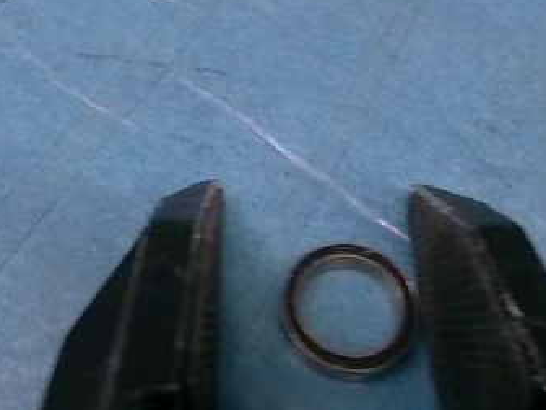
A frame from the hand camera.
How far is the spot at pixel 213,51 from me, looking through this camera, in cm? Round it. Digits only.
12

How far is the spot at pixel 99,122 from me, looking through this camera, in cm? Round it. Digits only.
11

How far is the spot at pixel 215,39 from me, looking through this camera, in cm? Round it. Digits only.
12

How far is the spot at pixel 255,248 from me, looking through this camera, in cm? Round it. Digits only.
10

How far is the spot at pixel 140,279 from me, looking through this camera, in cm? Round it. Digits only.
7

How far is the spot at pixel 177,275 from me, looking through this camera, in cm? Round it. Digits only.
7

